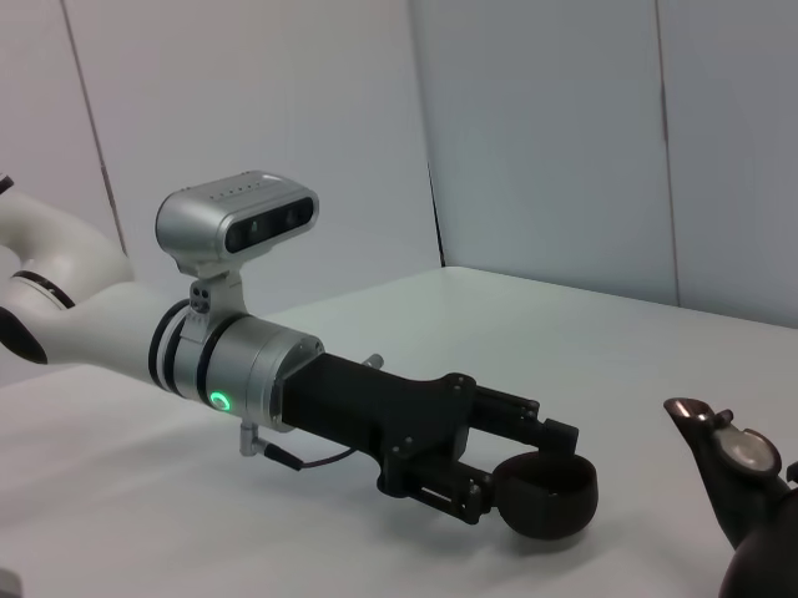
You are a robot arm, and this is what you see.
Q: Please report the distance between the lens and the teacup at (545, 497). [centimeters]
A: 35.0
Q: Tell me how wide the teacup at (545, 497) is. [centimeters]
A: 5.1
